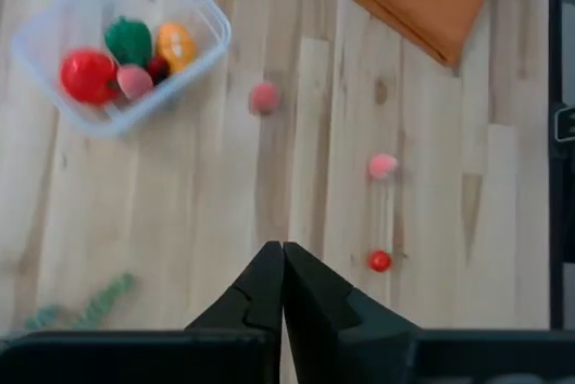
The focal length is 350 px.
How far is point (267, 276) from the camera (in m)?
0.08
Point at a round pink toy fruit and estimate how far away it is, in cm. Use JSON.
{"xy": [136, 83], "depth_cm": 35.1}
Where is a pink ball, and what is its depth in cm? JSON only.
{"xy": [382, 166], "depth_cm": 41.1}
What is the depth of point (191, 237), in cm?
39.1
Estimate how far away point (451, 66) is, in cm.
46.6
